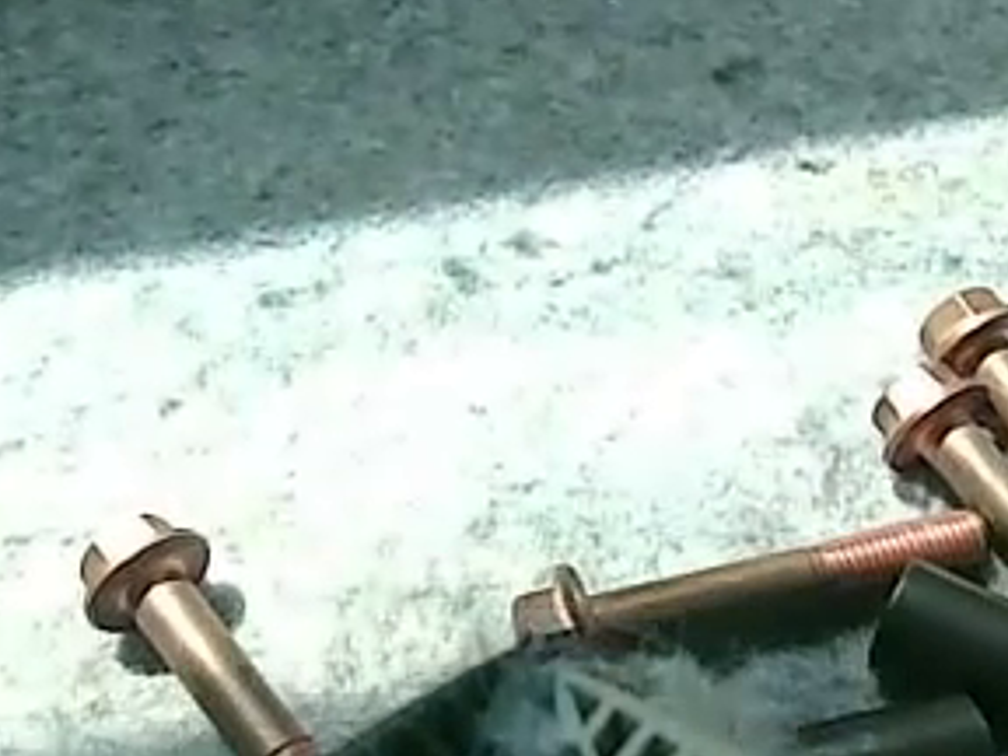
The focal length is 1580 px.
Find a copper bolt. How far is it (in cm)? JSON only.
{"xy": [866, 561], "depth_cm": 24.2}
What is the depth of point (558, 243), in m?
0.293
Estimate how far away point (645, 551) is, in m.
0.252
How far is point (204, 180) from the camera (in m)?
0.303
